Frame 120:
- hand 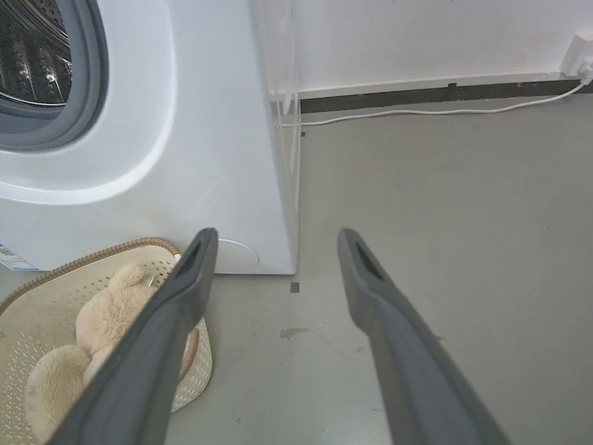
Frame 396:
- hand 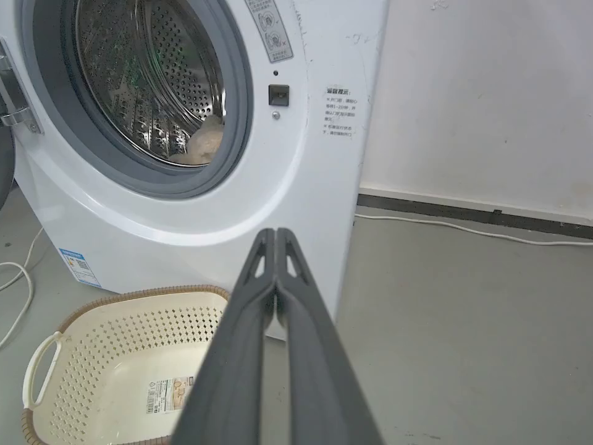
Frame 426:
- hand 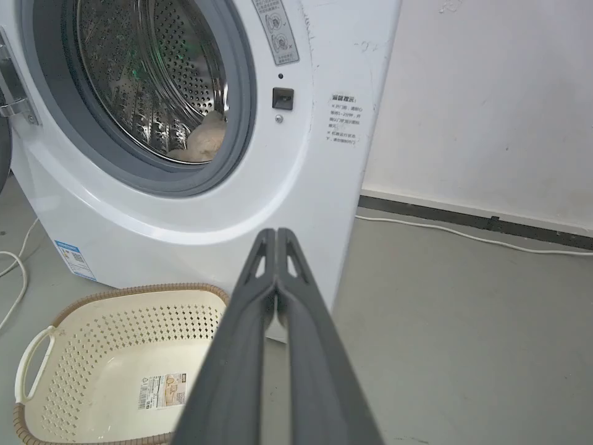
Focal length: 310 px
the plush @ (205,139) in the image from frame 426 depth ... 0.507m
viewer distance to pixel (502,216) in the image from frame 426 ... 0.887m
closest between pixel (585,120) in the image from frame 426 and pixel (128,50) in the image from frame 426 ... pixel (128,50) in the image from frame 426
